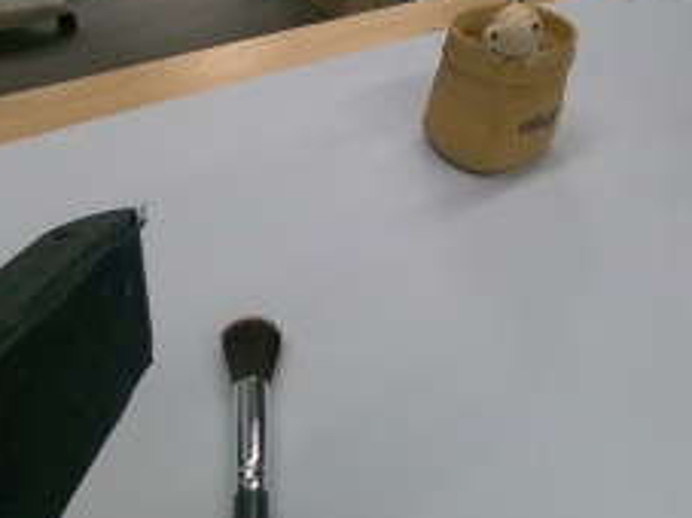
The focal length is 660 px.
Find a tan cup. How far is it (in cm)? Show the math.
Position in the image: (495, 102)
Edges: (438, 73), (562, 104)
Size in the image = √((562 - 438)² + (104 - 73)²) = 128 px
Actual size ≈ 7.5 cm
Depth = focal length · actual size / size in the image = 660 · 7.5 / 128 = 38.7 cm
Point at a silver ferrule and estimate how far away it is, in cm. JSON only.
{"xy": [251, 388], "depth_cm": 26.0}
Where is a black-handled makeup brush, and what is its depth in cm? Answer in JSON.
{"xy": [251, 339], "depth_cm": 27.6}
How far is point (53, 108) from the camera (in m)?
0.460
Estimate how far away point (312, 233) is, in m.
0.348
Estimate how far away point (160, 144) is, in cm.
40.2
